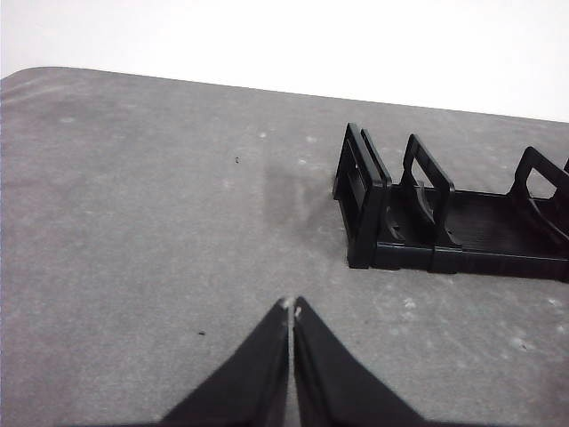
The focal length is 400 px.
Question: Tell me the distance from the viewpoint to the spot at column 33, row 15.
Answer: 63.8 cm

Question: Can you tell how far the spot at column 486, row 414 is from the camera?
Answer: 23.3 cm

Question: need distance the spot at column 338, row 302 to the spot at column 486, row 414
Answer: 11.1 cm

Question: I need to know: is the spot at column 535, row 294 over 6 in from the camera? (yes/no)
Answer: Yes

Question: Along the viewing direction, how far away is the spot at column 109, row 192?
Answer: 37.6 cm

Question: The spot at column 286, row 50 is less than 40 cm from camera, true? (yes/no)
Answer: No

